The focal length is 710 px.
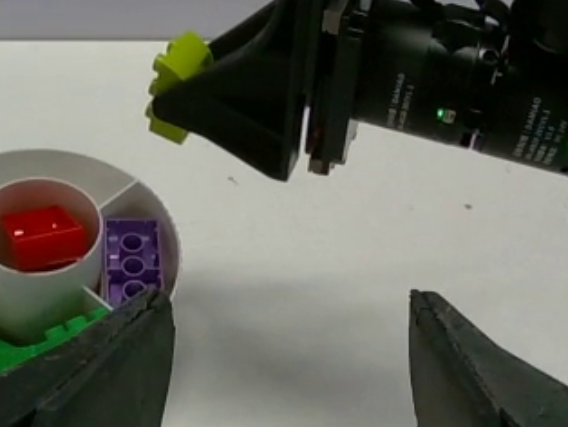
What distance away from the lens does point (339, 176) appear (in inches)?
23.58

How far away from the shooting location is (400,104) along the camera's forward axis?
0.302 meters

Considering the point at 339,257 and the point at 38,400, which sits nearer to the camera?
the point at 38,400

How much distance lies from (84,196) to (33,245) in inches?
1.57

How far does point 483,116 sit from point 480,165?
367mm

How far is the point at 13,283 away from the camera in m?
0.345

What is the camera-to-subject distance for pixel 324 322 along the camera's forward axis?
505 millimetres

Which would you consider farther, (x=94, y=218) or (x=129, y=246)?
(x=129, y=246)

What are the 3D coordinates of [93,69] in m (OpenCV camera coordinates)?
(-0.161, -0.122, 0.610)

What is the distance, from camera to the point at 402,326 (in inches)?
20.37

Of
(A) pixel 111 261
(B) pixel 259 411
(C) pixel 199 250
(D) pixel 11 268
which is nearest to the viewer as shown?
(D) pixel 11 268

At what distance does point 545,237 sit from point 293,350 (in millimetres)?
264

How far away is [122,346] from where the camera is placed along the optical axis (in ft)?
0.366

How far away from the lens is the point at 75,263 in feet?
1.163

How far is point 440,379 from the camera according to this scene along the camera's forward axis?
4.14 inches

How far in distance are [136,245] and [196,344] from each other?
3.63 inches

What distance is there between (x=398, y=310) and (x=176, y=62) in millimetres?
268

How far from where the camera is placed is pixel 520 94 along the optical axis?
286mm

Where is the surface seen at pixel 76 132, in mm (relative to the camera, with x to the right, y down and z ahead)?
(-161, -63, 563)

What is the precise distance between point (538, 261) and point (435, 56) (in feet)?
1.155

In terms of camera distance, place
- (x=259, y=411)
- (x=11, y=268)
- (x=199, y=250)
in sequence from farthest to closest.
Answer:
(x=199, y=250) > (x=259, y=411) > (x=11, y=268)

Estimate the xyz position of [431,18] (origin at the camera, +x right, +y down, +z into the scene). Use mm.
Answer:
(62, -82, 297)

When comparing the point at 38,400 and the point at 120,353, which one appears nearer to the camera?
the point at 38,400
